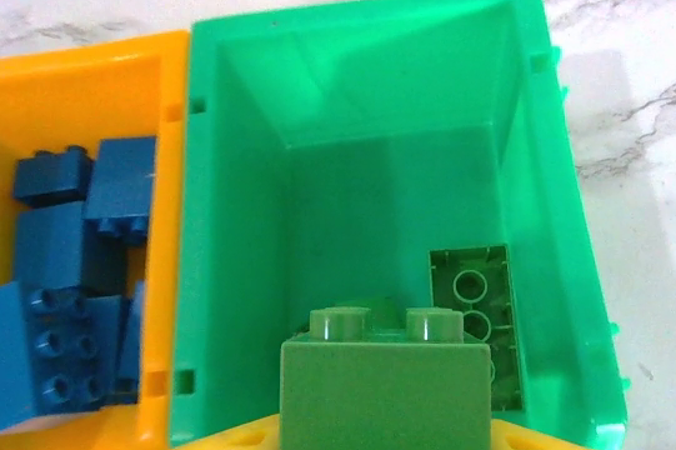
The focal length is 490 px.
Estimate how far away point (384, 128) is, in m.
0.228
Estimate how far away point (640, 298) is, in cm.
20.4
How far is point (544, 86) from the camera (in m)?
0.150
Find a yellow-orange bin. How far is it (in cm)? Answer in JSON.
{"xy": [85, 86], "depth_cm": 18.7}
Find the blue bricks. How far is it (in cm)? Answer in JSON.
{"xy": [66, 281], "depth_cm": 20.2}
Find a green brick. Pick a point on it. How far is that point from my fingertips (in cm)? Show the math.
Where the fingertips would meet: at (387, 442), depth ~ 9.3 cm
Green brick: at (385, 418), depth ~ 7.3 cm
Forward = object depth - fingertip depth = 7.3 - 9.3 = -2.0 cm
Right of the fingertips ~ 0.0 cm
Down from the fingertips ~ -1.1 cm
Distance = sqrt(forward**2 + right**2 + down**2) = sqrt((-2.0)**2 + 0.0**2 + (-1.1)**2) = 2.3 cm
